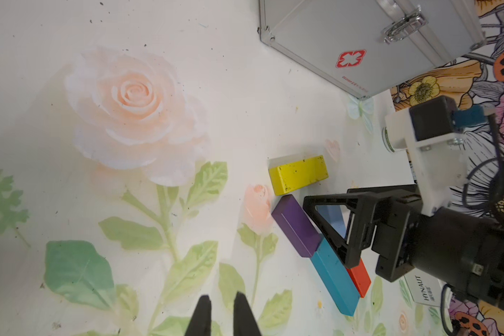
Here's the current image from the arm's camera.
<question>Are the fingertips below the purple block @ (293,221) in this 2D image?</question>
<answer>yes</answer>
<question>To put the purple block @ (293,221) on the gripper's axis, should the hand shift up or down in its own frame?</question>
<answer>down</answer>
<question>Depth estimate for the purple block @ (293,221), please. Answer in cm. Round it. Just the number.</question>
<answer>25</answer>
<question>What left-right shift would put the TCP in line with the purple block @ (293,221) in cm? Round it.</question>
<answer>7 to the right</answer>
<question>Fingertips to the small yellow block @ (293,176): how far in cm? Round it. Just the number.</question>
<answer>20</answer>
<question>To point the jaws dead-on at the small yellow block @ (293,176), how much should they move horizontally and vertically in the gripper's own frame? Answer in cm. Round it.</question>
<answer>8 to the right, then 4 down</answer>
